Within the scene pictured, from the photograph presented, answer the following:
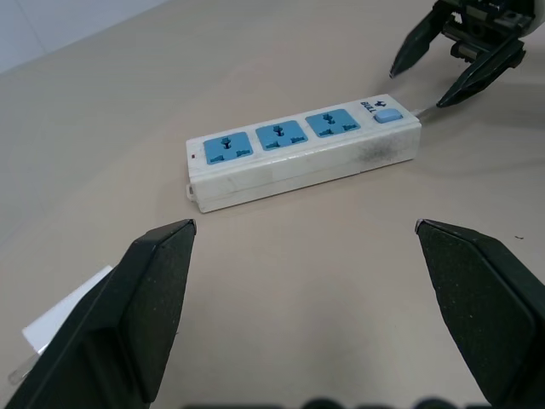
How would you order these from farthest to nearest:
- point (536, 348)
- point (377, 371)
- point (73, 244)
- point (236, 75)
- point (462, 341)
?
point (236, 75), point (73, 244), point (377, 371), point (462, 341), point (536, 348)

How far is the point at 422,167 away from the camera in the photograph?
27.6cm

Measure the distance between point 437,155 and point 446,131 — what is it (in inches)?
1.46

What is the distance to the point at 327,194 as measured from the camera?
265mm

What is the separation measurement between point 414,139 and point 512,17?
0.119 meters

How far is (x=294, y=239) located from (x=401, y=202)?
8.7cm

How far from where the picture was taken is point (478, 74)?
26.5 centimetres

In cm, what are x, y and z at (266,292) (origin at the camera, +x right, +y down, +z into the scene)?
(-0.4, 5.4, 20.7)

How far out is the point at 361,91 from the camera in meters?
0.357

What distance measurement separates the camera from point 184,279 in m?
0.093

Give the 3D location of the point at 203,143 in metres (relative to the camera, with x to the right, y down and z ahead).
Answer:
(-0.055, -0.049, 0.267)

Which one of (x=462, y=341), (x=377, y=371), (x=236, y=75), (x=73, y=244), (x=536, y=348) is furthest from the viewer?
(x=236, y=75)

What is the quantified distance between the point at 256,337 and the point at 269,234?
0.255 feet

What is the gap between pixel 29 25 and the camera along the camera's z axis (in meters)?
0.532

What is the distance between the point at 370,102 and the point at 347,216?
108 millimetres

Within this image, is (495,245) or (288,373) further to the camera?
(288,373)

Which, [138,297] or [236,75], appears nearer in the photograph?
[138,297]

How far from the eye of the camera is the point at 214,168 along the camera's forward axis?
0.799 feet

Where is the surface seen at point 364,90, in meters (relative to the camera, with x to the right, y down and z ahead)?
(0.097, -0.122, 0.357)

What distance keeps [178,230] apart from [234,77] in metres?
0.361

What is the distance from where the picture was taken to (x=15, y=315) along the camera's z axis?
210 millimetres

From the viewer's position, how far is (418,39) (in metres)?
0.305
